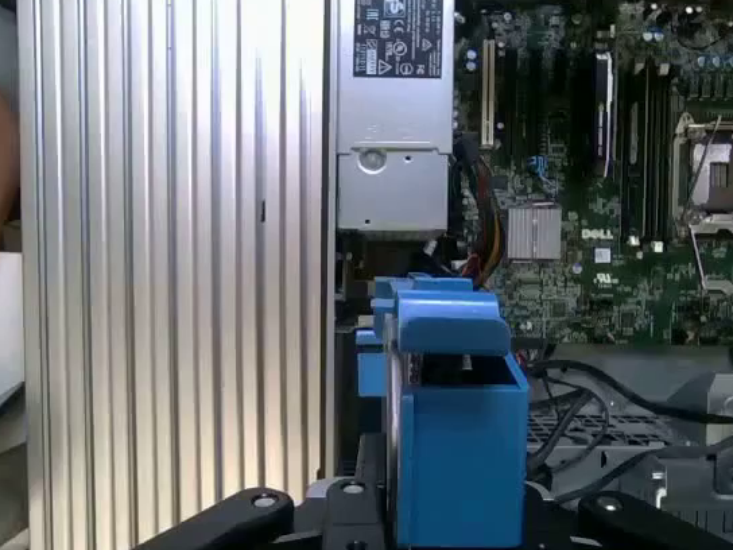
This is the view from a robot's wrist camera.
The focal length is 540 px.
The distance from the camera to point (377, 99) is 0.303 metres.
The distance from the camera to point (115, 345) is 0.469 metres.
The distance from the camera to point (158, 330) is 0.469 metres.
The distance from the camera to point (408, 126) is 0.303 metres.
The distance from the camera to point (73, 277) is 0.471 metres.
